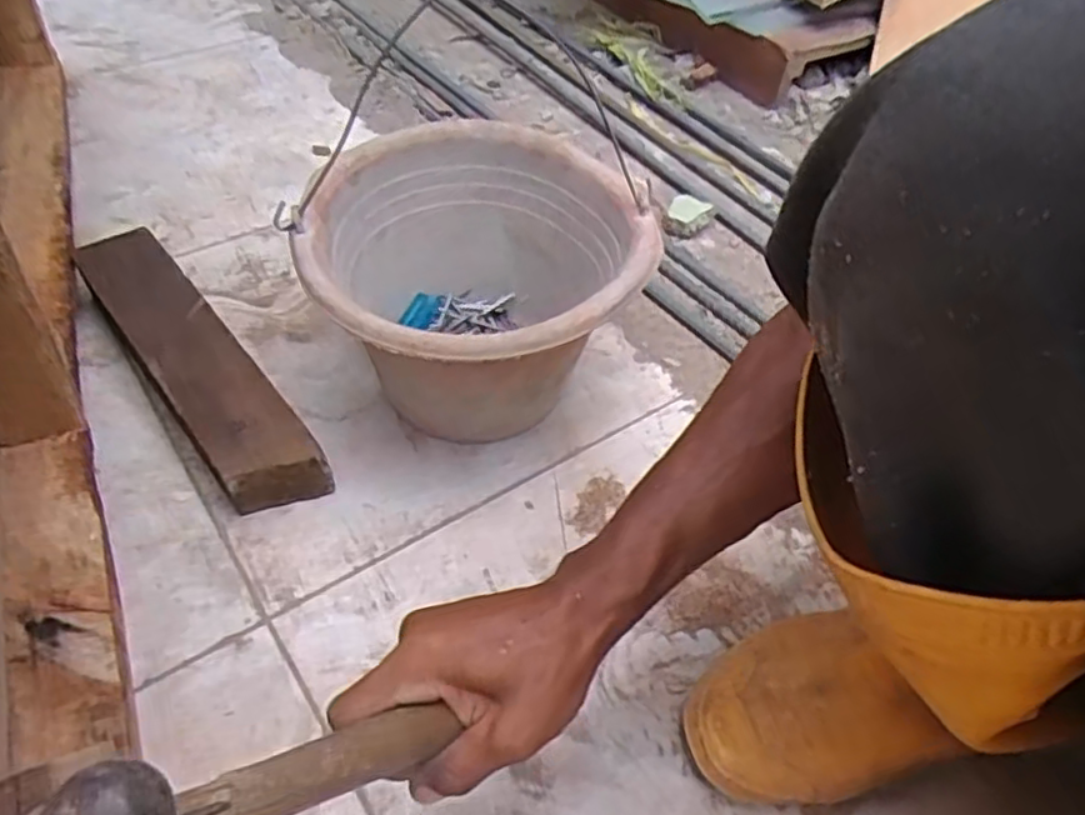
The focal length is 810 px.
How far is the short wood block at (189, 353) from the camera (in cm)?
63.8
